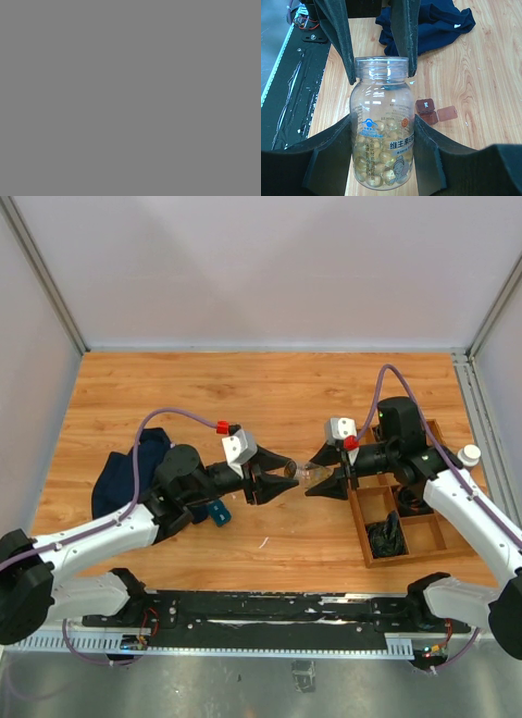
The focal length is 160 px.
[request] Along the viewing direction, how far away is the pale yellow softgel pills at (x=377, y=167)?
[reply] 10.6 centimetres
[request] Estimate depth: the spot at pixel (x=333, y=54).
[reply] 42.3 centimetres
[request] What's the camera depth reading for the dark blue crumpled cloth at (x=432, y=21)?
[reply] 40.8 centimetres
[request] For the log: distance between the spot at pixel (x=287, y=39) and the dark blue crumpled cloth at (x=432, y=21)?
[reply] 39.7 centimetres
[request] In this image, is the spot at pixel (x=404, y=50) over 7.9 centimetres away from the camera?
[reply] yes
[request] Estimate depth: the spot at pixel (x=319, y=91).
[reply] 37.9 centimetres
